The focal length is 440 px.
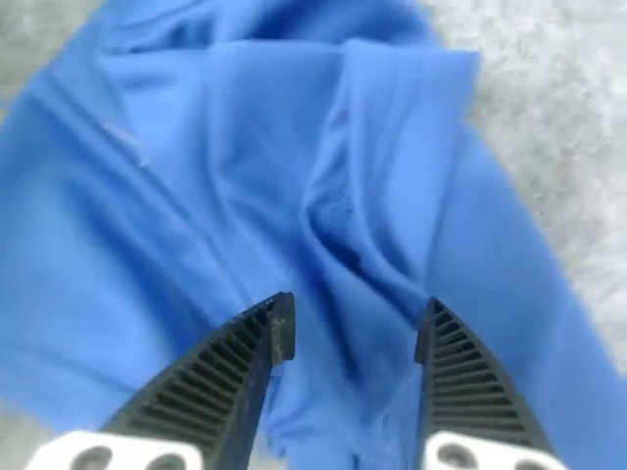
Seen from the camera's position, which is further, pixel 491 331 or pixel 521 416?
pixel 491 331

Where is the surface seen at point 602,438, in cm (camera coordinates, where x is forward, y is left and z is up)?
(16.2, -10.3, -7.5)

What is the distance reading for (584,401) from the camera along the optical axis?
0.157 m

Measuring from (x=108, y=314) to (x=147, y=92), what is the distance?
0.221 ft

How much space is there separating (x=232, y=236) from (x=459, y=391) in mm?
78

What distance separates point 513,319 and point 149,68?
0.138 metres

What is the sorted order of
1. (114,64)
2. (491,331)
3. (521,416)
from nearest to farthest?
(521,416) → (114,64) → (491,331)

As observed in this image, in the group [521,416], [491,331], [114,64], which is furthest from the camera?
[491,331]

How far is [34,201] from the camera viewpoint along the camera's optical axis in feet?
0.422

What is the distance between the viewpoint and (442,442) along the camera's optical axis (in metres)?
0.074

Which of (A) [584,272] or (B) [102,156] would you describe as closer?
(B) [102,156]

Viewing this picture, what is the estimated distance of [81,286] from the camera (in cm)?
13.4

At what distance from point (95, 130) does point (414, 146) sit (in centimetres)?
9.4

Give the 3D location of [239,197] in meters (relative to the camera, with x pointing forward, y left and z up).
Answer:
(0.133, 0.025, 0.012)

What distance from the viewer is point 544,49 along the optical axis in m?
0.148

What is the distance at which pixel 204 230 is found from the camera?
0.443ft

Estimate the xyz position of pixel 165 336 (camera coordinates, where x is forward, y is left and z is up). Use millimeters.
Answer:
(136, 49, -31)

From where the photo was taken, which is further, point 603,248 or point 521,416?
point 603,248

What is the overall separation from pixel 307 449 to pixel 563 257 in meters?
0.116

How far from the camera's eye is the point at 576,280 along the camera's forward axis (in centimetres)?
16.7

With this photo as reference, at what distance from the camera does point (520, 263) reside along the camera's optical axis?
147mm

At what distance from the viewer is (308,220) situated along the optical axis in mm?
137

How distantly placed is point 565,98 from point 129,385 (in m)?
0.172
